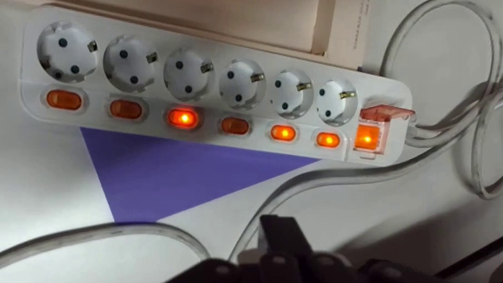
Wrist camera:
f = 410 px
Q: The white power strip located at (x=204, y=84) length (cm)?
A: 31.2cm.
Q: With the gripper opened to 10cm, will the white power strip located at (x=204, y=84) fit between the fingers? Reply YES or NO.
A: YES.
Q: Guess how far the end switch located at (x=367, y=137) is from the lens. I need it in cm.
A: 35.1cm.
